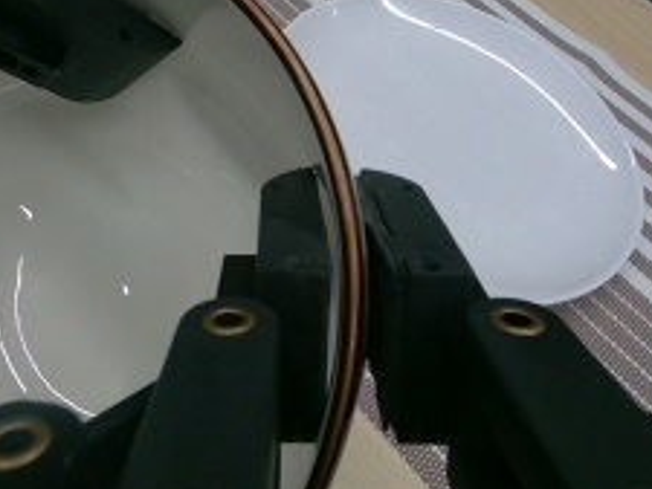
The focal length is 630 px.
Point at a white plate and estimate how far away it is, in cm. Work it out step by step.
Position in the image: (470, 114)
Endpoints: (335, 1), (622, 263)
Apparent size = √((622 − 335)² + (263 − 1)²) = 389 px
Actual size ≈ 20.0 cm
Distance = focal length × actual size / apparent size = 630 × 20.0 / 389 = 32.4 cm
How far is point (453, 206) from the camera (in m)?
0.302
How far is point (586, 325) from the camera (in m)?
0.283
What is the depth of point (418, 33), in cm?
36.8
